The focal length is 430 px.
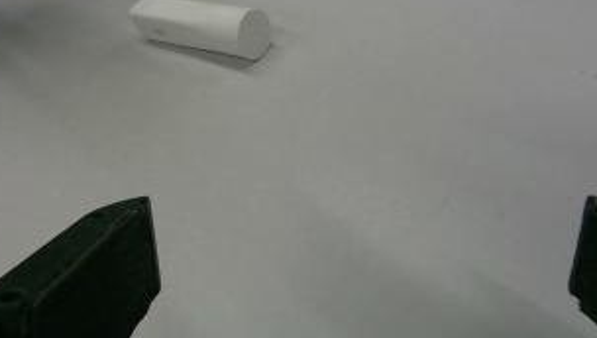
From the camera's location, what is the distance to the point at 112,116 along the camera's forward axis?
0.744 ft

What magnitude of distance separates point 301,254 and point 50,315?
94mm

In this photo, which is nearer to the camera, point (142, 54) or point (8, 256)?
point (8, 256)

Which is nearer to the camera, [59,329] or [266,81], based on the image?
[59,329]

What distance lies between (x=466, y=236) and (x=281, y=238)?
2.48 inches

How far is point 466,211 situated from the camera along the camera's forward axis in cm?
14.0

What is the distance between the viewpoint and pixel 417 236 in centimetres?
13.9

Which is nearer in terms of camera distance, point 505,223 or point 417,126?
point 505,223

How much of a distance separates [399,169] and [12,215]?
0.175 meters

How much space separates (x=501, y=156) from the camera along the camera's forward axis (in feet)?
0.488

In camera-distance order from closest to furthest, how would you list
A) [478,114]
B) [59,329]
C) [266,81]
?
[59,329], [478,114], [266,81]

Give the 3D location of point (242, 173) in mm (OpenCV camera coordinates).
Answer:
(-23, 2, 178)

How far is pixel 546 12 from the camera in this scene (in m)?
0.187

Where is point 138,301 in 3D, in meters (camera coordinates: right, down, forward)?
(-0.031, 0.026, 0.084)

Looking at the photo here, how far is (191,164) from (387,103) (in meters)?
0.089

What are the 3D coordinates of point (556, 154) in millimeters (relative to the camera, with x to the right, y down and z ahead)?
(90, -5, 143)

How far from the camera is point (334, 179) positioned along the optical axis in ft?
0.534

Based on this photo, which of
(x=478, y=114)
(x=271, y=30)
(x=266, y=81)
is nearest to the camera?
(x=478, y=114)

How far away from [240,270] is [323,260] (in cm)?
3.0

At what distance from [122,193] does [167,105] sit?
0.054 meters

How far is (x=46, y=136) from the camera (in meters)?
0.232

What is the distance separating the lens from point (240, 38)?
0.695ft

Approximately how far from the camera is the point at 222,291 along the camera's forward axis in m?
0.147
